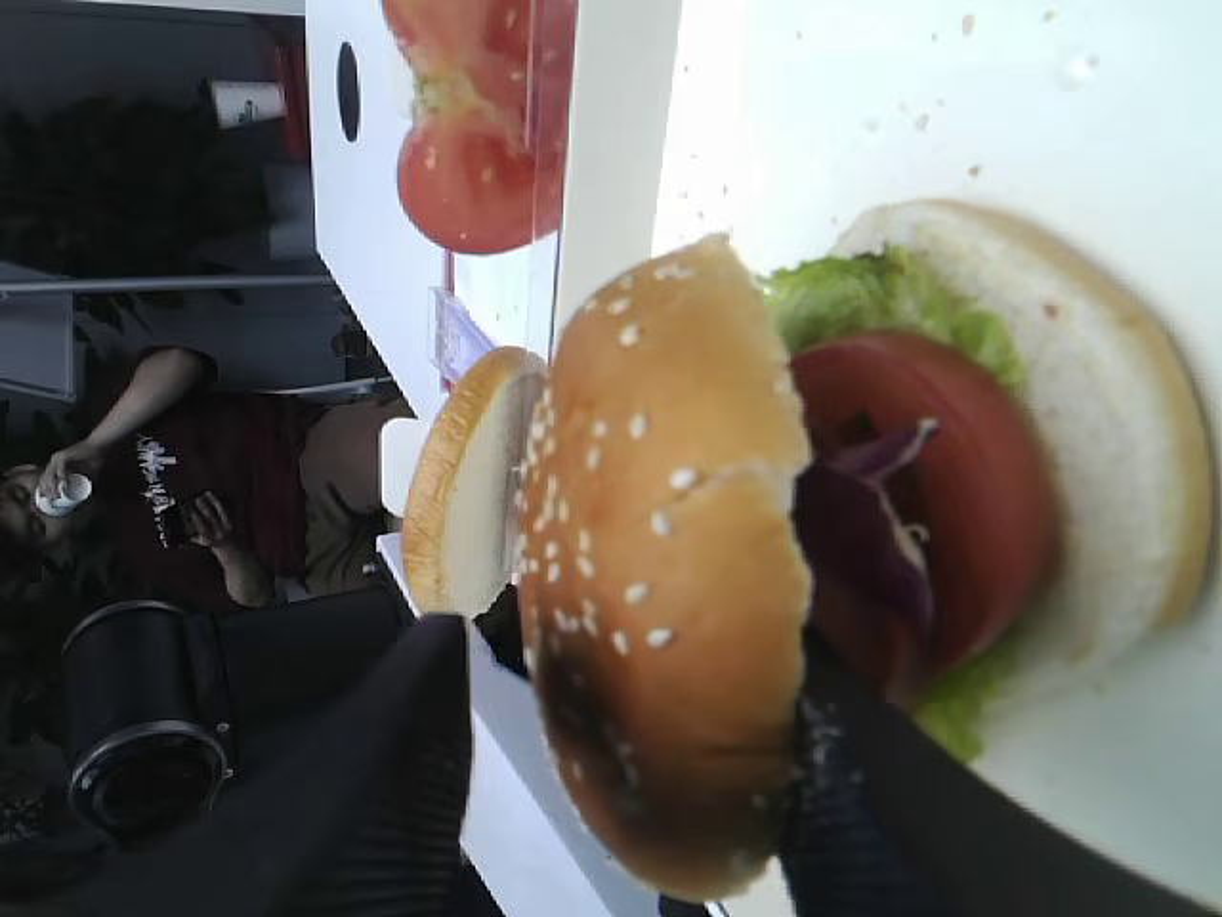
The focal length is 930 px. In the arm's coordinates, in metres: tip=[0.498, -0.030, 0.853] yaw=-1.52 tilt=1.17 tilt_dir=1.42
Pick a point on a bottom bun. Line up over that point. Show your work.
Bottom bun: at (1127, 440)
Going straight down, the gripper lands at: (1053, 603)
Gap right in the picture ≈ 0.020 m
Gap up in the picture ≈ 0.031 m
Picture right, in the arm's axes = (cos(yaw), sin(yaw)) = (cos(-1.52), sin(-1.52)) = (0.051, -0.999)
Picture up, in the arm's axes = (-sin(yaw), cos(yaw)) = (0.999, 0.051)
Move = gap right * picture right + gap up * picture up = 0.020 * (0.051, -0.999) + 0.031 * (0.999, 0.051) = (0.032, -0.018) m
Target = tip + move = (0.498, -0.030) + (0.032, -0.018) = (0.530, -0.048) m
Length of the move = sqrt(0.032^2 + (-0.018)^2) = 0.037 m
Already lined up (within 0.02 m)? 0.037 >= 0.02, so no
